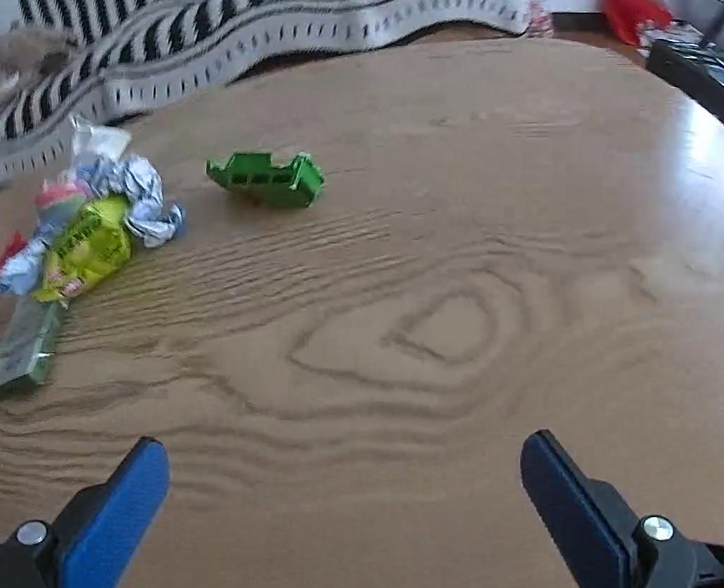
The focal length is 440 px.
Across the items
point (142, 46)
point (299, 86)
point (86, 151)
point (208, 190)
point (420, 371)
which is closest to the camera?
point (420, 371)

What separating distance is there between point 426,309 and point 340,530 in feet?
0.349

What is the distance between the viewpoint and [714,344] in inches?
6.27

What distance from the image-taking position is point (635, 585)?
2.07 inches

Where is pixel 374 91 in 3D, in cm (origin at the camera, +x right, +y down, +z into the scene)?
(1.2, -18.7, 36.9)

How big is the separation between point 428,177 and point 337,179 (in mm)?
60

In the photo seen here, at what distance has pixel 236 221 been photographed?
27.4 cm

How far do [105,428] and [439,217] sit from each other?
21.5 cm

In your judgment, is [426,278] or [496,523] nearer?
[496,523]

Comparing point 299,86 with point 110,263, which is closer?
point 110,263

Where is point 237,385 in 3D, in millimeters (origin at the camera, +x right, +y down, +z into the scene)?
(-57, 42, 192)

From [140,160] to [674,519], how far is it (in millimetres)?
354

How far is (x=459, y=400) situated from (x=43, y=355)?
23.9 cm

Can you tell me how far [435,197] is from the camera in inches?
10.02

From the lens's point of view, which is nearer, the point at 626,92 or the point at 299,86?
the point at 626,92

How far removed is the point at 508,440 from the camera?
0.155 meters

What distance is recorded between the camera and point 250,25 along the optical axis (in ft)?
2.644

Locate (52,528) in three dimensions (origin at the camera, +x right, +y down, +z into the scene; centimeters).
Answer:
(-6.1, 4.5, 6.0)

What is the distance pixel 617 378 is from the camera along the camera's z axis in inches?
6.36

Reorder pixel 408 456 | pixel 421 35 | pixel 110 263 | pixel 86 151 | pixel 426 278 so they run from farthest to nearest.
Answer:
pixel 421 35 → pixel 86 151 → pixel 110 263 → pixel 426 278 → pixel 408 456

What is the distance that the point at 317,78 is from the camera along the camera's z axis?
415 millimetres

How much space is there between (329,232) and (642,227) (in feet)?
0.608

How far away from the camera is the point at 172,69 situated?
0.821 meters
